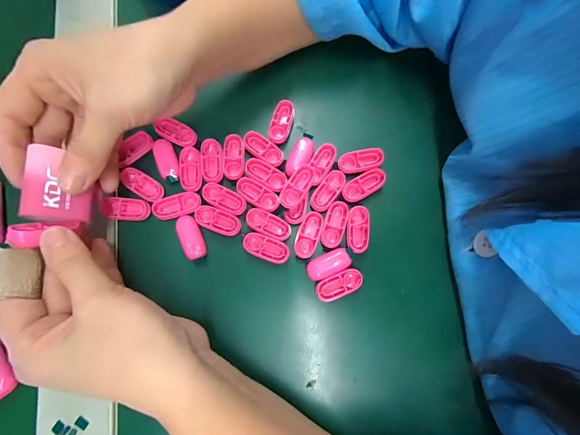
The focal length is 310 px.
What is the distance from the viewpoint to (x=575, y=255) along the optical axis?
14.2 cm

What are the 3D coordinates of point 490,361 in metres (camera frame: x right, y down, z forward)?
(0.122, 0.087, 0.184)

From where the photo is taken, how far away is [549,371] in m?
0.154

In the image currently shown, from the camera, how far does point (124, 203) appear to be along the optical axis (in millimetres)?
228

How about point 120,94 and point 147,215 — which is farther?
point 147,215

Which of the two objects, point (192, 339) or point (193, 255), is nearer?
point (192, 339)

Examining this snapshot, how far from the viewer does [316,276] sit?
0.720 ft

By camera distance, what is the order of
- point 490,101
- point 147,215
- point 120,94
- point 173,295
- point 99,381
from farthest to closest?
point 173,295 > point 147,215 > point 490,101 > point 120,94 > point 99,381

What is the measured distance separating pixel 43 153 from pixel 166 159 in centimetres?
7.4

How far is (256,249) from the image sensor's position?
22.2 centimetres

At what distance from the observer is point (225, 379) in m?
0.163

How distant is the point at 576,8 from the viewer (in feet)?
0.477

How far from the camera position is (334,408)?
23.3cm

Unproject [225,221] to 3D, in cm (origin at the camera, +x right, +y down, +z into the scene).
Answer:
(-4.7, 0.3, 22.7)

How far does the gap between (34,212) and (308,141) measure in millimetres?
177

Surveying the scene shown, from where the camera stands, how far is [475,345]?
0.197 metres

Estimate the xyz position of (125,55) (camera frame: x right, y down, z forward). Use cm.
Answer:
(-8.9, -8.8, 17.3)

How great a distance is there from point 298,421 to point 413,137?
0.224 metres

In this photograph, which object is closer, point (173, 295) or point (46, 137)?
point (46, 137)

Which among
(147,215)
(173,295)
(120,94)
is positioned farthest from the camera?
(173,295)

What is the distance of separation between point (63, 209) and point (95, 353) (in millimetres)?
87

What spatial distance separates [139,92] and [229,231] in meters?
0.102

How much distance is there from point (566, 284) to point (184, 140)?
24.9 centimetres
